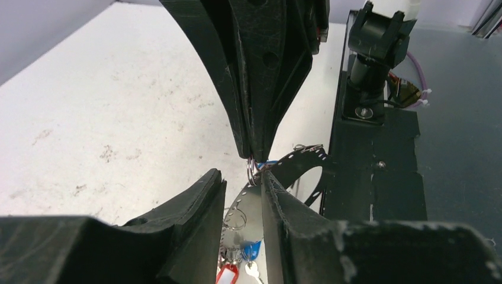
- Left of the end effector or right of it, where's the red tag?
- Left.
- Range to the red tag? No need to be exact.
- 298 mm.
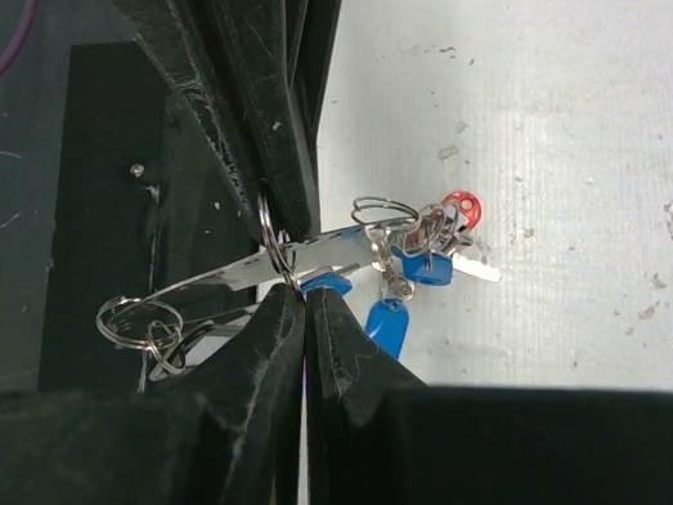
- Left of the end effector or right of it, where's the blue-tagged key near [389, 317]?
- Right.
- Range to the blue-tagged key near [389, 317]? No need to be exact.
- 302 mm.
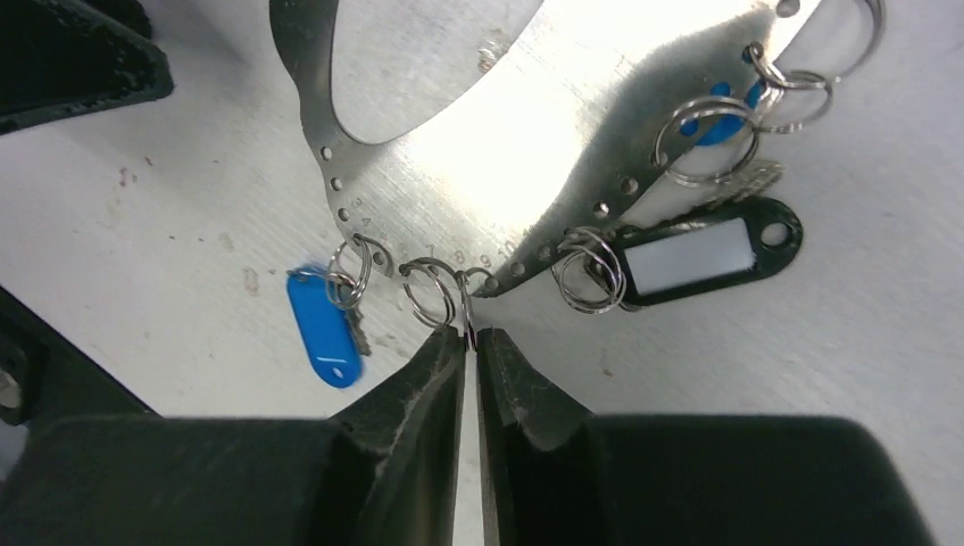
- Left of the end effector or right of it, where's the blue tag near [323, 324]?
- Left.
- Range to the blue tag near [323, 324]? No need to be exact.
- 176 mm.
